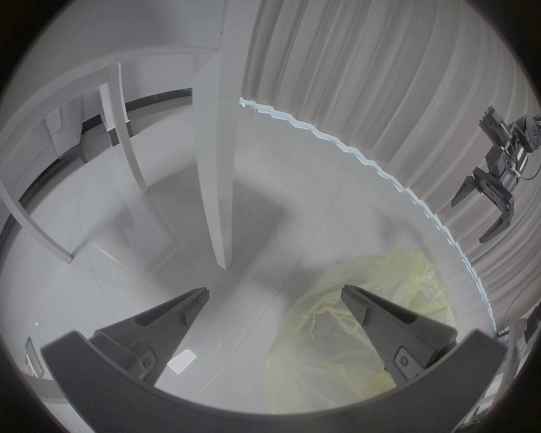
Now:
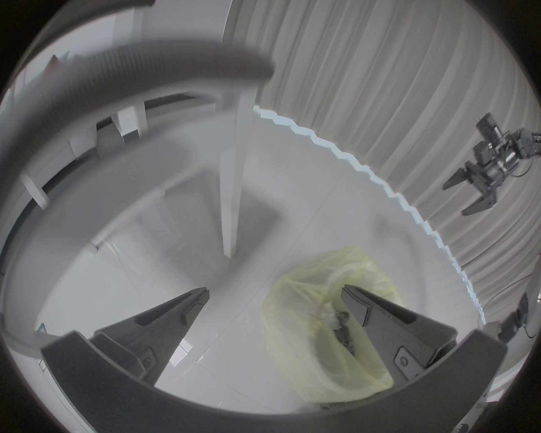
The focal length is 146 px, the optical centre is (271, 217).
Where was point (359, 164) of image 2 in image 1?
[365, 158]
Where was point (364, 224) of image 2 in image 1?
[379, 221]
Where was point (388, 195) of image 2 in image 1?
[398, 189]
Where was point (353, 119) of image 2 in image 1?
[356, 111]
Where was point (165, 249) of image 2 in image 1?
[143, 259]
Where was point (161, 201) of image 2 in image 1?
[142, 199]
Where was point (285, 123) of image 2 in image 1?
[284, 118]
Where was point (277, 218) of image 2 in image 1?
[283, 215]
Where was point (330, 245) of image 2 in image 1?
[347, 247]
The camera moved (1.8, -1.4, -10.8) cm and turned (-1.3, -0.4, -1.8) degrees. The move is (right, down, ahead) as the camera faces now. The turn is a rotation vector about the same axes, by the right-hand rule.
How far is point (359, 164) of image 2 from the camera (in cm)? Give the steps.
Same point in image 1: (365, 158)
Lens distortion: too large to triangulate
Estimated depth: about 107.6 cm
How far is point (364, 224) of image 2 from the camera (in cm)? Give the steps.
Same point in image 1: (379, 221)
Lens distortion: too large to triangulate
Estimated depth: about 68.4 cm
